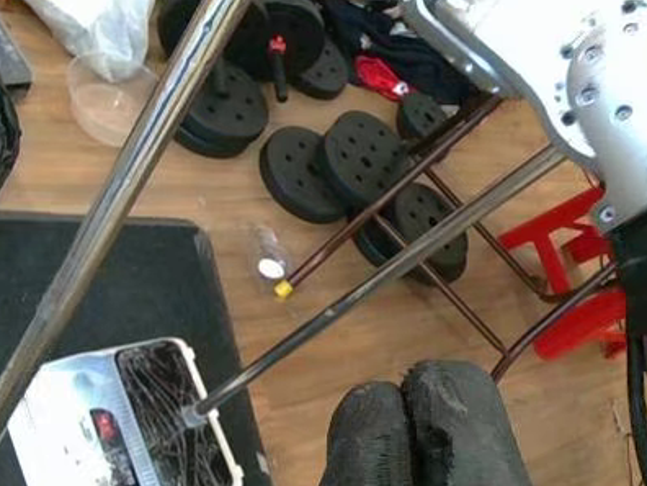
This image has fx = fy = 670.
Distance from camera: which is greater, the spot at (174, 269) or the spot at (185, 81)?
Answer: the spot at (174, 269)
Distance of the spot at (56, 450) relative to the spot at (247, 118)?
Answer: 670 millimetres
Please compute the straight-line distance between the spot at (185, 81) and the spot at (174, 269).
Answer: 723 millimetres
At what distance from the camera does the spot at (255, 195) appear?
Answer: 1256 millimetres
Judging from the image, how far is the spot at (283, 429) from the spot at (255, 195)?
Answer: 442 millimetres
Estimate how far from the lens the spot at (397, 190) is.
Answer: 1237 millimetres
